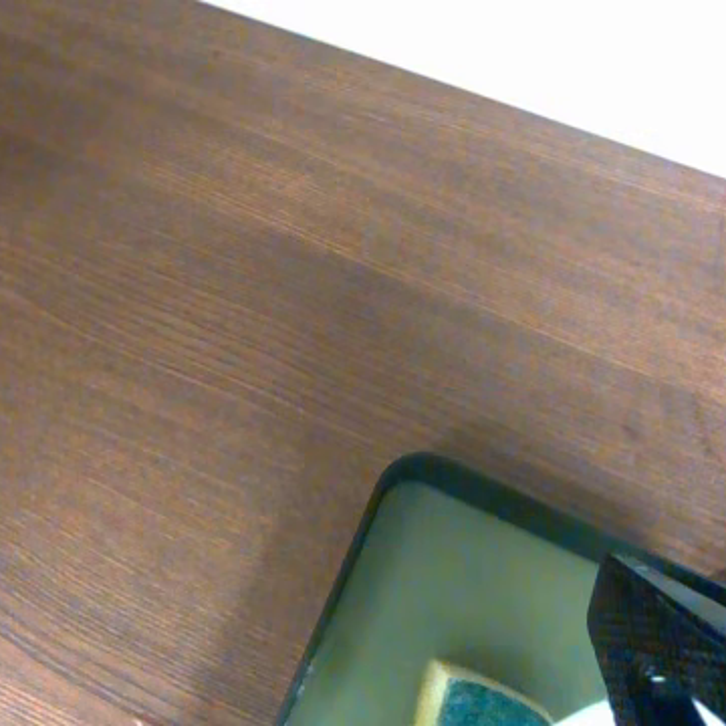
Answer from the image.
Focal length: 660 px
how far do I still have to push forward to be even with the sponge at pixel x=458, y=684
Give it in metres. 0.14 m ahead.
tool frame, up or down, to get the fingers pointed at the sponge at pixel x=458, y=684 Shift down.
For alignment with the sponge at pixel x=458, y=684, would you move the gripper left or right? Right, as far as I can tell.
